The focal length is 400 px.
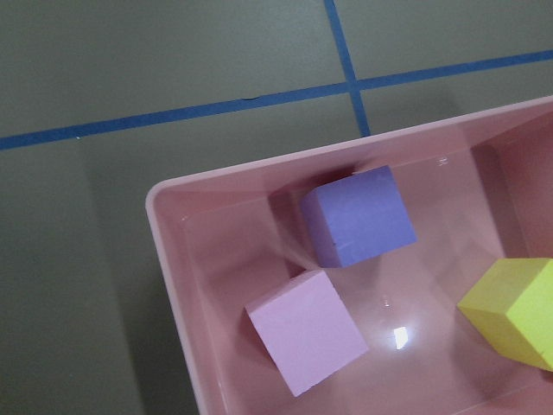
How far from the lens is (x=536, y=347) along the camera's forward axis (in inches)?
11.88

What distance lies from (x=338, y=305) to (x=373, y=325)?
80 mm

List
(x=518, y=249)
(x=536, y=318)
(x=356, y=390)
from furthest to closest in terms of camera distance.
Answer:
(x=518, y=249), (x=356, y=390), (x=536, y=318)

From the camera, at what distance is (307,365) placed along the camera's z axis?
10.78 inches

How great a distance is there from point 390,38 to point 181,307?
313 mm

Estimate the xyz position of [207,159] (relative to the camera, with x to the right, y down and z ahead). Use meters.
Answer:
(-0.059, -0.043, 0.344)

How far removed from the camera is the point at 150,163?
33.7 centimetres

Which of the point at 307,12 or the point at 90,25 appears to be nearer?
the point at 90,25

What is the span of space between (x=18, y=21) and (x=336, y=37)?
0.905 ft

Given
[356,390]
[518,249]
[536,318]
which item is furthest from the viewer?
[518,249]

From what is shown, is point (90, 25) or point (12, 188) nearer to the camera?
point (12, 188)

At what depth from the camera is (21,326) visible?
0.309m

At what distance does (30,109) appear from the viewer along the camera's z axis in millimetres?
328

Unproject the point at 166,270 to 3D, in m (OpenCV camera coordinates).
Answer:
(-0.063, 0.035, 0.228)

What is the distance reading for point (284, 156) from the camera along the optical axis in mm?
249

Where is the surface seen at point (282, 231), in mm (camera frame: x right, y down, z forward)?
(5, 19, 339)

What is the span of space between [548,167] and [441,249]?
0.361 feet

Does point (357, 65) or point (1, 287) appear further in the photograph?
point (357, 65)

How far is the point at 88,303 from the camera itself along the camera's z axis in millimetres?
317

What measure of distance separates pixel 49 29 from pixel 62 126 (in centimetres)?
8.5

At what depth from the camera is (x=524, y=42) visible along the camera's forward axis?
407 mm

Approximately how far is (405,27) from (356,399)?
0.344 meters

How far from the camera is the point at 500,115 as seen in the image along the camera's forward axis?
28.4cm
